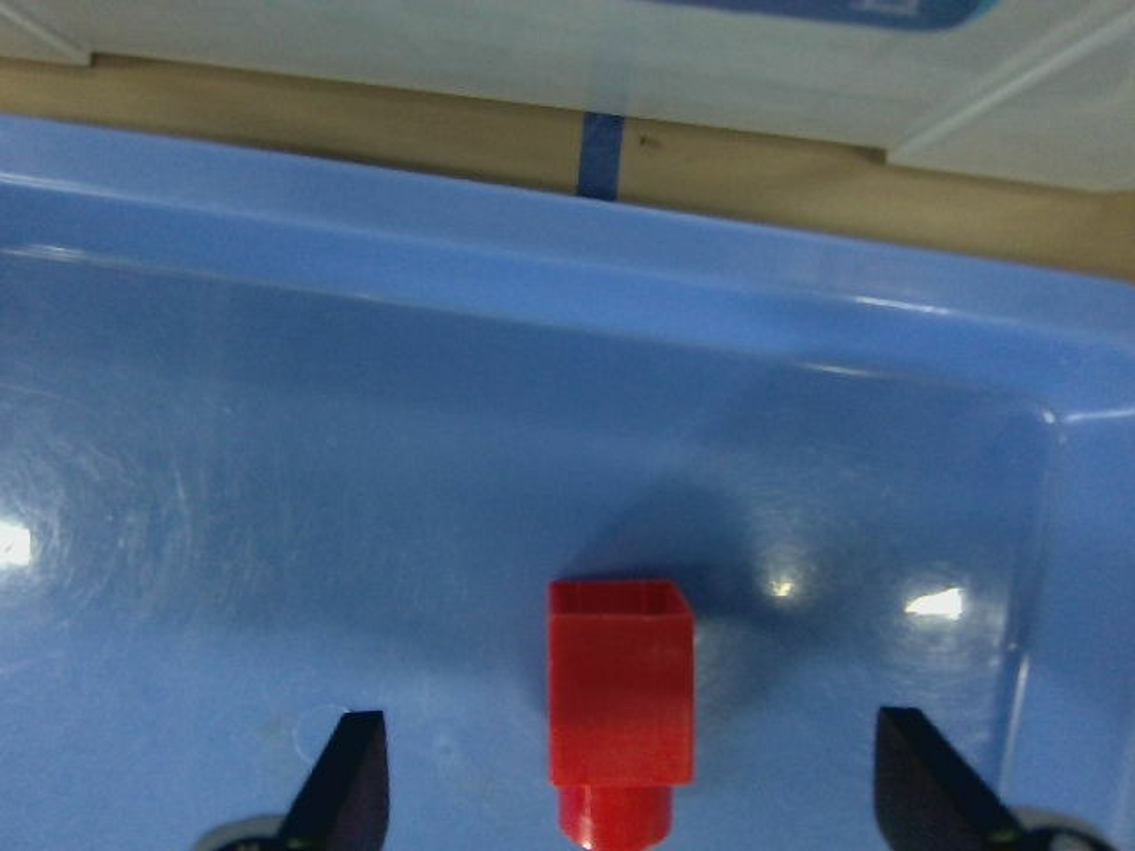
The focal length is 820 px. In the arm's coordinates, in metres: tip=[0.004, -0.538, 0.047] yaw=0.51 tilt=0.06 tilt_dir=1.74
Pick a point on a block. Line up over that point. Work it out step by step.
Block: pixel (616, 701)
Spot straight below the gripper: (630, 701)
Offset right in the picture ~ -0.004 m
Offset up in the picture ~ 0.000 m
Picture right, in the arm's axes = (cos(yaw), sin(yaw)) = (cos(0.51), sin(0.51)) = (0.873, 0.488)
Picture up, in the arm's axes = (-sin(yaw), cos(yaw)) = (-0.488, 0.873)
Move = offset right * picture right + offset up * picture up = -0.004 * (0.873, 0.488) + 0.000 * (-0.488, 0.873) = (-0.003, -0.002) m
Goal = tip + move = (0.004, -0.538) + (-0.003, -0.002) = (0.001, -0.540) m
Length of the move = sqrt((-0.003)**2 + (-0.002)**2) = 0.004 m
Lined up before moving (within 0.02 m)? 0.004 < 0.02, so yes
